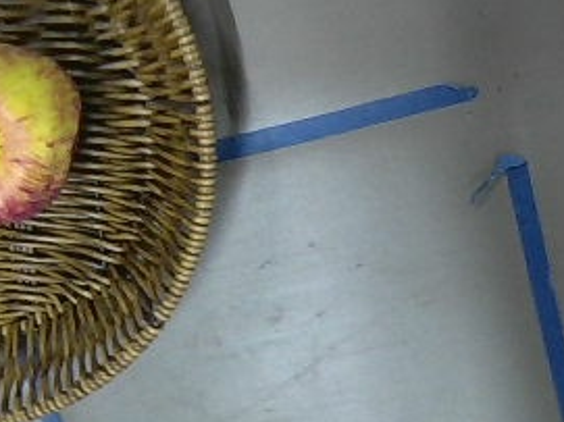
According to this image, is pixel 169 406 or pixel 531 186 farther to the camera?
pixel 169 406

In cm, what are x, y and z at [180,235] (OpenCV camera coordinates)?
(-3.7, 0.9, 35.5)

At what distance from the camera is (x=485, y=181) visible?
0.348m

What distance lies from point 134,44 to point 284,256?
0.308ft

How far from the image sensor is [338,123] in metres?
0.351

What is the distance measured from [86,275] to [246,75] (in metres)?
0.097

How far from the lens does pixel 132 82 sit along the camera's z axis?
1.154ft

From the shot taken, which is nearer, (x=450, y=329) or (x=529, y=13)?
(x=529, y=13)

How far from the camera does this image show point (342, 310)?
364mm

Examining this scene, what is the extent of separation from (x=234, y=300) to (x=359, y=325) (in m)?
0.048

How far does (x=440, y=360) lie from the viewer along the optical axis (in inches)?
14.29

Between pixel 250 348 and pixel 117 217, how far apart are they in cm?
7.1

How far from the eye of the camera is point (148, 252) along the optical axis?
36.2cm

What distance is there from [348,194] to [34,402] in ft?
0.459

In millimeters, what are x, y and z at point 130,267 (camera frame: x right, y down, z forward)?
(-56, 21, 365)

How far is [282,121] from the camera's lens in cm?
35.3

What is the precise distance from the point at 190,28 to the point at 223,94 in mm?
28

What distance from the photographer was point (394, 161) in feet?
1.150

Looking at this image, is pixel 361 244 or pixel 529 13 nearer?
pixel 529 13

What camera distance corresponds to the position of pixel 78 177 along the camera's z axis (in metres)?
0.364

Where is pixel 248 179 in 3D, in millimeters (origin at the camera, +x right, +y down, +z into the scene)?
(-12, -12, 359)
